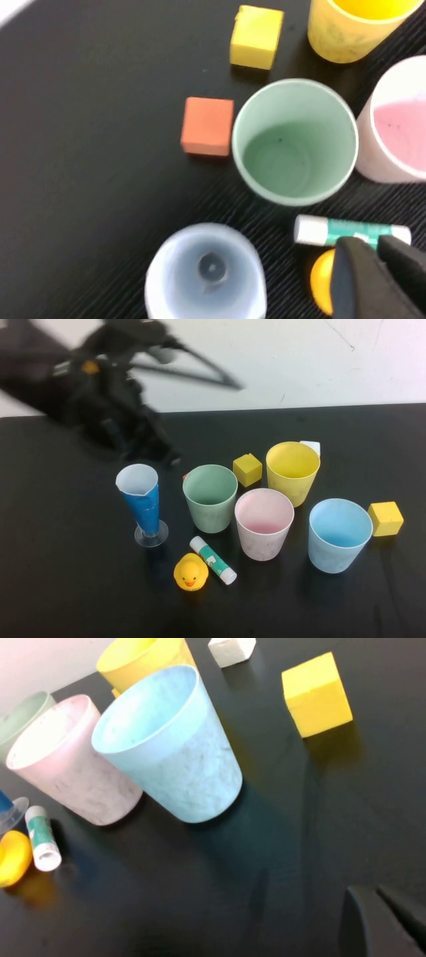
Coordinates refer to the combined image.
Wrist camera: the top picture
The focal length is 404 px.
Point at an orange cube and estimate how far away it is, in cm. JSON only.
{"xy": [208, 125], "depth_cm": 30.1}
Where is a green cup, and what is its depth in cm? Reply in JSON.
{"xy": [293, 149], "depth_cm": 33.9}
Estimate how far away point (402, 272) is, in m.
0.099
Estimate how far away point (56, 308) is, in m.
0.316
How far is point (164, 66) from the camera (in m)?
0.369
